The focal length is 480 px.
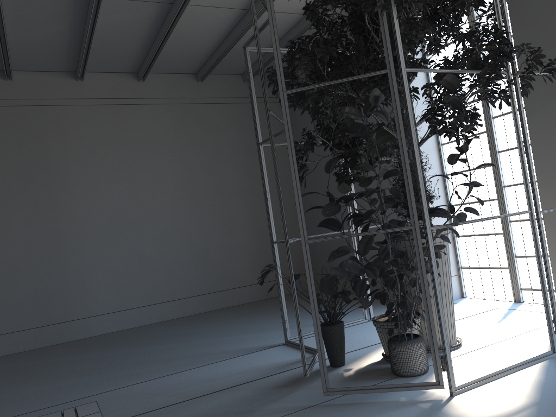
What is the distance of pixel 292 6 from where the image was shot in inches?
265

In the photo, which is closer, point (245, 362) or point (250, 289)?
point (245, 362)

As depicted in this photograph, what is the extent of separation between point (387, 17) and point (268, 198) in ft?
7.41

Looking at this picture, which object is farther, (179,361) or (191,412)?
(179,361)

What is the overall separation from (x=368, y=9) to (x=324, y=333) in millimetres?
2654

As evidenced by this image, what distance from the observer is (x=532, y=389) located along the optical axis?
10.4 ft

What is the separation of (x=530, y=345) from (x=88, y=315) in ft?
20.7

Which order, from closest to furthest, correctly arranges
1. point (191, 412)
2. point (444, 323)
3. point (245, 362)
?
point (444, 323), point (191, 412), point (245, 362)

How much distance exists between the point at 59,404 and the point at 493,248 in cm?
511

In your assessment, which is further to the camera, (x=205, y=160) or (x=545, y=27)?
(x=205, y=160)

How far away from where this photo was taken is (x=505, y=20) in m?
3.88

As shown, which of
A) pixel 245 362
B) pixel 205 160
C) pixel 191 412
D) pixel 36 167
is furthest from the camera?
pixel 205 160

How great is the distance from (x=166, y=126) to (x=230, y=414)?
6080 millimetres

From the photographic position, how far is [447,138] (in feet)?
21.3

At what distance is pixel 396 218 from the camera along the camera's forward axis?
23.0 feet

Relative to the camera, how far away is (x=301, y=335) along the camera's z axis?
3890 millimetres

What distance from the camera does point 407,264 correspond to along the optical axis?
4334 millimetres

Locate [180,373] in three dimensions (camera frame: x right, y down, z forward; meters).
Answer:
(-0.97, 1.64, 4.79)

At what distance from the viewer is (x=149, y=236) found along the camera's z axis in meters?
8.23

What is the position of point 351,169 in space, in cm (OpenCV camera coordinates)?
(62, -33, 408)

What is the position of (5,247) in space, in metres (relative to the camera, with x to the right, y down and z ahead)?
(-4.11, 0.59, 7.27)

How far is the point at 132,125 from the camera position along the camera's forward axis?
8.29 meters

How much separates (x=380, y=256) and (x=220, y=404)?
1748 mm
